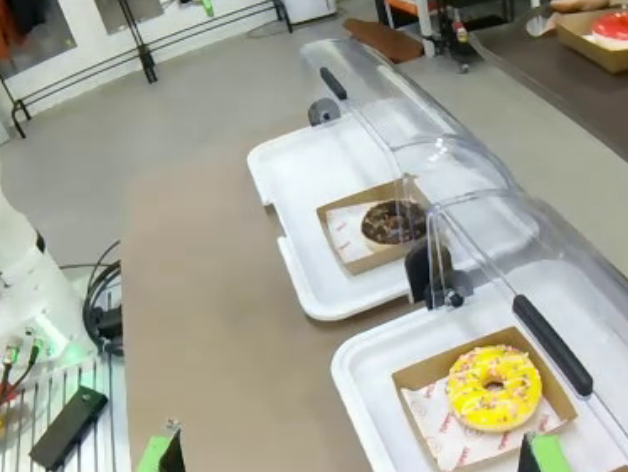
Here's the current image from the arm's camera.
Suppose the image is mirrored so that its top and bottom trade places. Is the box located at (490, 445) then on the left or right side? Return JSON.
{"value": "right"}
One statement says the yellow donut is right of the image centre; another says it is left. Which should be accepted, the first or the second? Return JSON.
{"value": "the first"}
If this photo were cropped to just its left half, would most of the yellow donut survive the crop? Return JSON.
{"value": "no"}
